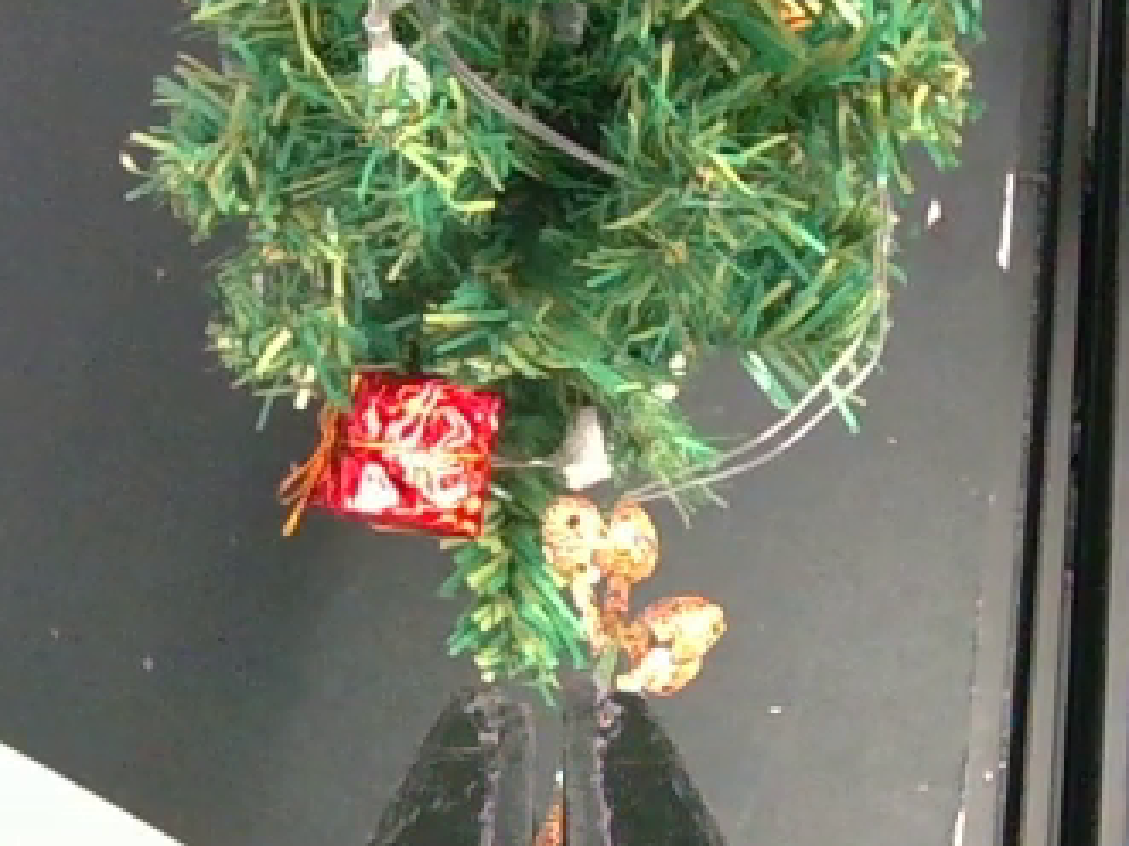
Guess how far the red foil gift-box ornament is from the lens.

29.4 cm

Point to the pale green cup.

I'd need a view that shows the pale green cup, and this one doesn't.

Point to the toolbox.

No toolbox in view, so I can't say.

